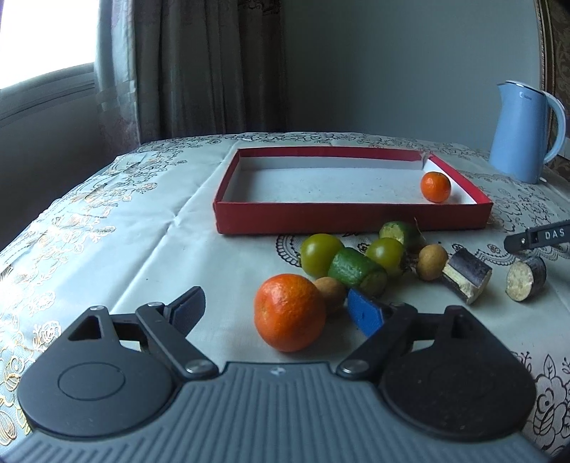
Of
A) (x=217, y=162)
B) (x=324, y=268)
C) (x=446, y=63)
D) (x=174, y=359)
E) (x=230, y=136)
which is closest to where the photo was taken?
(x=174, y=359)

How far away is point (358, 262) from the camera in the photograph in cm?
17.4

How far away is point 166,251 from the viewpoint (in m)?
0.235

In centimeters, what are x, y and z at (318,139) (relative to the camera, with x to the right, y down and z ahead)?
(8.9, -19.0, 56.3)

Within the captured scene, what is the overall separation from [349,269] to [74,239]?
0.302 meters

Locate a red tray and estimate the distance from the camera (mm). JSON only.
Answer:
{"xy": [349, 217], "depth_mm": 237}

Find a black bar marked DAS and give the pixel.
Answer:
[541,235]

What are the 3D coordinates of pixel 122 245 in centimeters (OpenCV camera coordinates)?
(-16.1, 2.0, 24.2)

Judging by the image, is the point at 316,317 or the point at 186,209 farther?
the point at 186,209

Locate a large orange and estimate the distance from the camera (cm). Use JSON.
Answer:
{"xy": [289, 312], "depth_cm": 13.2}

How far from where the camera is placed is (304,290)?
140mm

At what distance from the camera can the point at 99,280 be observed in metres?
0.196

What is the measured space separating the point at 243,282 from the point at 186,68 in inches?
30.53

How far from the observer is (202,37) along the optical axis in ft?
2.297

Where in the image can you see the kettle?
(524, 131)

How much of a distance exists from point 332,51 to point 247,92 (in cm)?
45.0

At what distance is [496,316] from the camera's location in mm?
146

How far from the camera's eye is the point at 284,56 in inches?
45.17

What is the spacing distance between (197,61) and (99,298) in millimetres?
819

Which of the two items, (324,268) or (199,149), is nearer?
(324,268)

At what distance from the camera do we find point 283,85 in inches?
47.89
